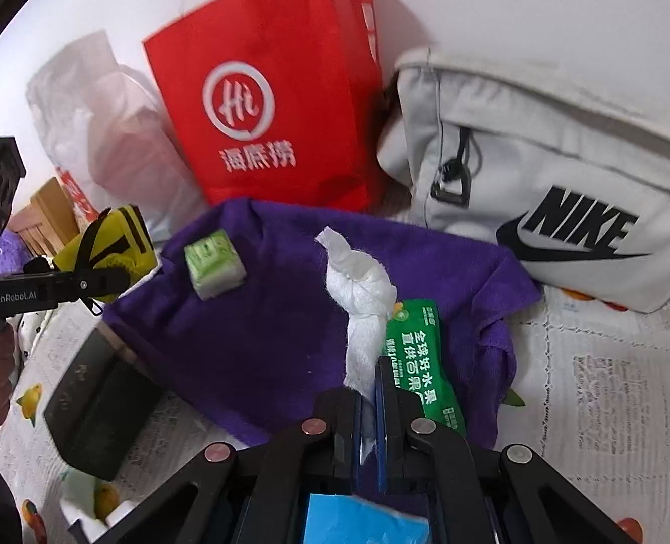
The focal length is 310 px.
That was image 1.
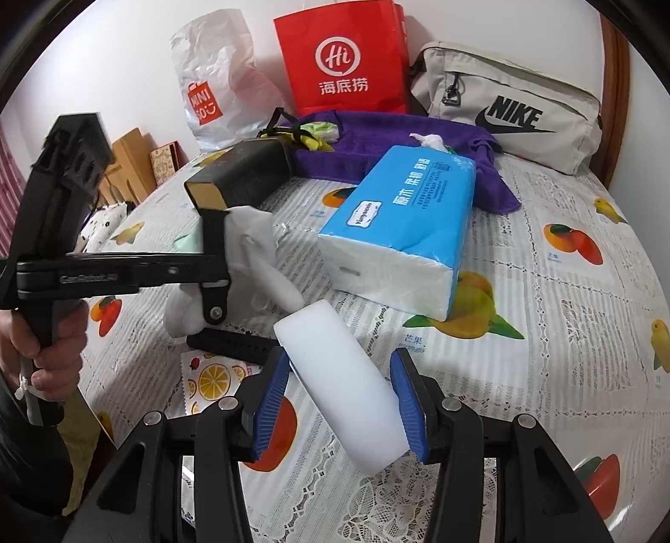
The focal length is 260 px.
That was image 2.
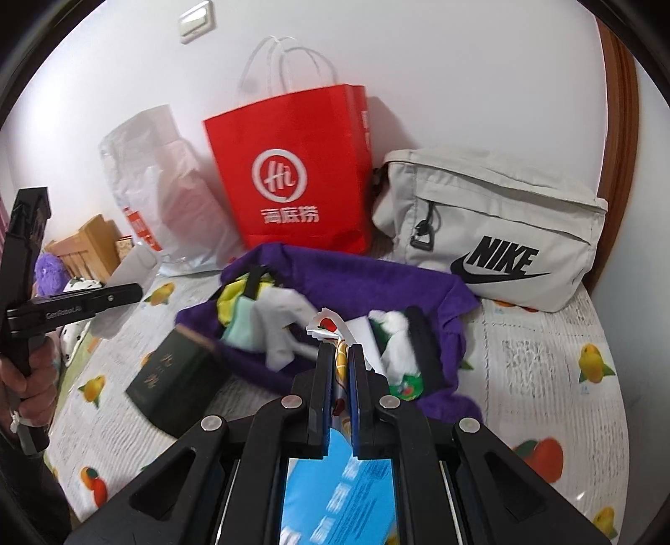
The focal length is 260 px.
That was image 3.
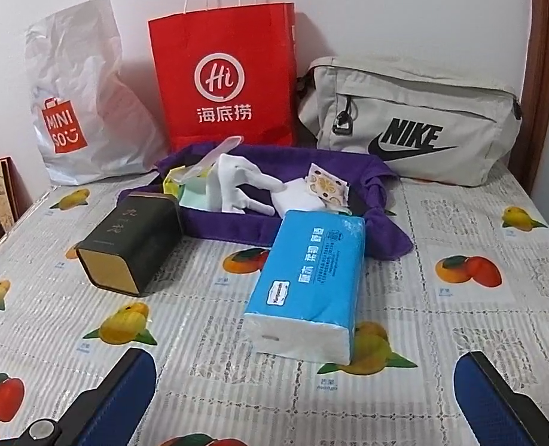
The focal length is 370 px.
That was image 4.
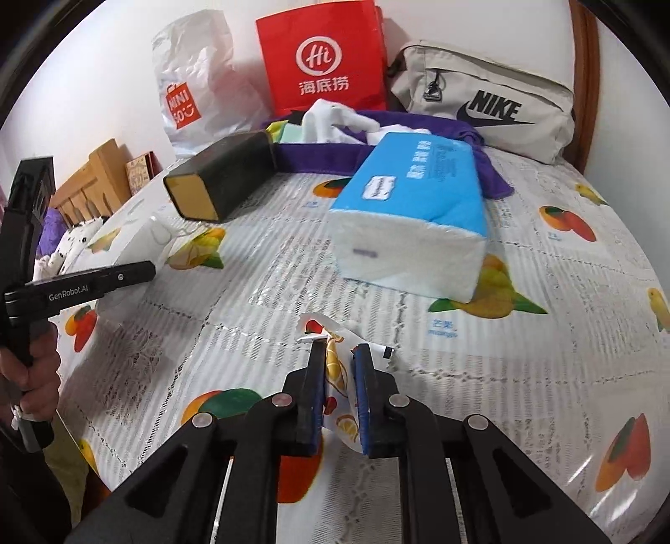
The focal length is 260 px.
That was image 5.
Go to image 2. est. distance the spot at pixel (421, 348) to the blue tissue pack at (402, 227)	0.078 m.
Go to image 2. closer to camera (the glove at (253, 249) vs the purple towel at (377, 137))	The glove.
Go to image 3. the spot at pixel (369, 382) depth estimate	0.089 m.
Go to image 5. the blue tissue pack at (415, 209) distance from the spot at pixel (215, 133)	0.492 m.
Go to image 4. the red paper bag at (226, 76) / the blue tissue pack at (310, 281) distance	0.412 m.
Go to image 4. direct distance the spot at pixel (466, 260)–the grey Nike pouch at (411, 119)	0.243 m.
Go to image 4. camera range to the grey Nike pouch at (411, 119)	0.528 m.
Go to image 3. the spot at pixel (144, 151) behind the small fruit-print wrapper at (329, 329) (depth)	0.136 m.
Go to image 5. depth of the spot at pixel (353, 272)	0.167 m.
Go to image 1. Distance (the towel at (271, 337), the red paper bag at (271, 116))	0.205 m.
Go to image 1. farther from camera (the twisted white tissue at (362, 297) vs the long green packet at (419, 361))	The long green packet.
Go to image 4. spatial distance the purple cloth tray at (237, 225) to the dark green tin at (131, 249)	0.136 m.
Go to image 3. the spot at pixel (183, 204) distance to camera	0.365 m.
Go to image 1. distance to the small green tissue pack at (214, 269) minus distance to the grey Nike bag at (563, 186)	0.115 m.
